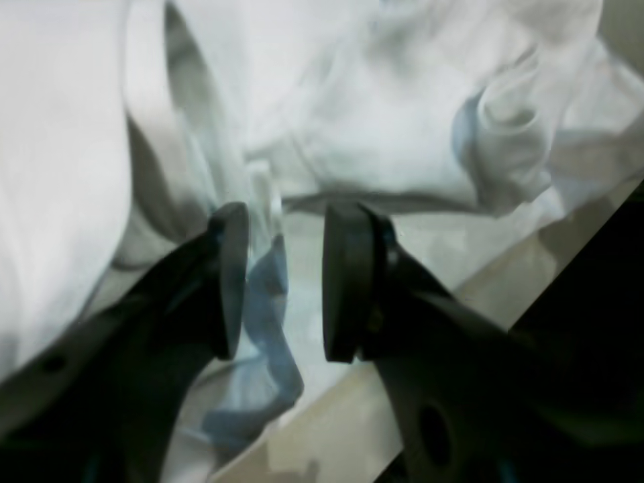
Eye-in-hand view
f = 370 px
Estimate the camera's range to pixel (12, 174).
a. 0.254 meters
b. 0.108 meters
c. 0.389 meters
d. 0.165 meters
b.
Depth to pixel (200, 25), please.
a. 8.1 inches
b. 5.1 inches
b.
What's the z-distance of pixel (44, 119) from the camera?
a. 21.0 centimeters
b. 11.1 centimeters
b.
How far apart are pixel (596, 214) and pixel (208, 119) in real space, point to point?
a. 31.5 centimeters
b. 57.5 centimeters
a.
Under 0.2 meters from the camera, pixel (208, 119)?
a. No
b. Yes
b.
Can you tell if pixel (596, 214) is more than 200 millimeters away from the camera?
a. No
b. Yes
b.
